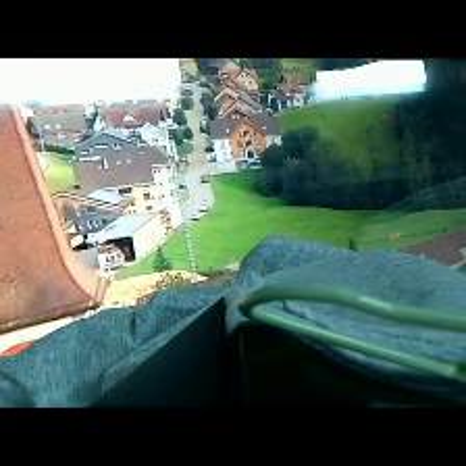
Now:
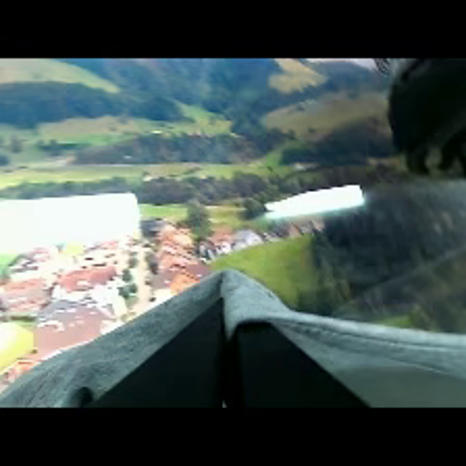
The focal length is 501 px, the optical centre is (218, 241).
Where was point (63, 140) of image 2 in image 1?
out of view
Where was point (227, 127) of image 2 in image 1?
out of view
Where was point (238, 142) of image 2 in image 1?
out of view
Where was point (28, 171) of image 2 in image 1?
out of view
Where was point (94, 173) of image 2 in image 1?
out of view
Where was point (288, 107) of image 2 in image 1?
out of view
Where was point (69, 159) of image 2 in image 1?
out of view
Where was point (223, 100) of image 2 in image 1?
out of view
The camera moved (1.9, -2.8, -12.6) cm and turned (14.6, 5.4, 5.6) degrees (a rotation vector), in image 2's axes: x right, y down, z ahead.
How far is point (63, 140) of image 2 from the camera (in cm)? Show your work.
Same point in image 1: out of view, so can't triangulate
Depth ~ 58.1 cm
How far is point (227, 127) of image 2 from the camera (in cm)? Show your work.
Same point in image 1: out of view, so can't triangulate
Depth ~ 73.4 cm
